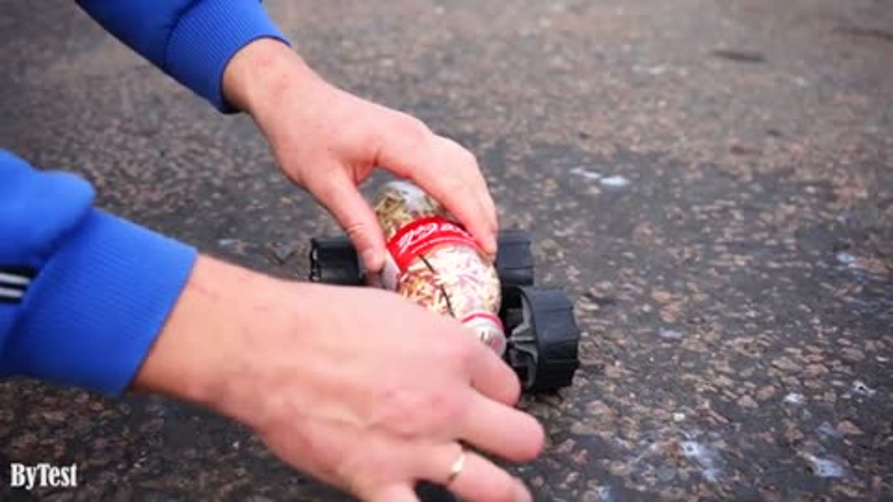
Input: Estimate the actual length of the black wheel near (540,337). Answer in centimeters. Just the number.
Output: 5.8
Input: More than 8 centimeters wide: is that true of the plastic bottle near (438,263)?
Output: No.
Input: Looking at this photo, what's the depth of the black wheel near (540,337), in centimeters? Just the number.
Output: 84.0
